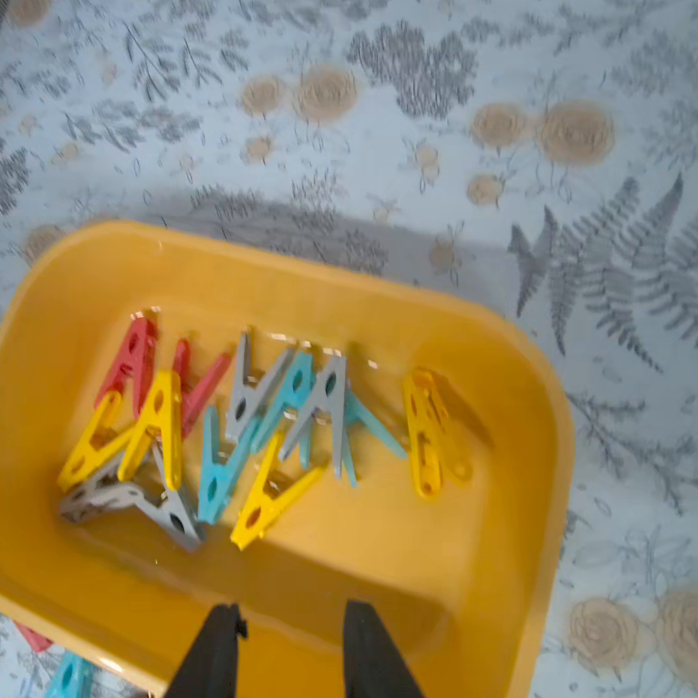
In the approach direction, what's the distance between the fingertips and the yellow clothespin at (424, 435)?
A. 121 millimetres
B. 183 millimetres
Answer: A
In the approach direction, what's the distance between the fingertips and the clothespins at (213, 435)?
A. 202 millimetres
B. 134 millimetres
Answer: B
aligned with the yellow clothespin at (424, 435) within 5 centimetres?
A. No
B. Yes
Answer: A
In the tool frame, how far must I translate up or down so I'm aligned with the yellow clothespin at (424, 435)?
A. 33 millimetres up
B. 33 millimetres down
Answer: B
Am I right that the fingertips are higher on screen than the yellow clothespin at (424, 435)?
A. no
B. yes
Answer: A
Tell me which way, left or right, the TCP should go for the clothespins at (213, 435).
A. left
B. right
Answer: A
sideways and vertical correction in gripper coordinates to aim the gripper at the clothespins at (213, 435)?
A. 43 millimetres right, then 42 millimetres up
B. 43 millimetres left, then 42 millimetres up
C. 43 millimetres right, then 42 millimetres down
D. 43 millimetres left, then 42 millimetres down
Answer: D
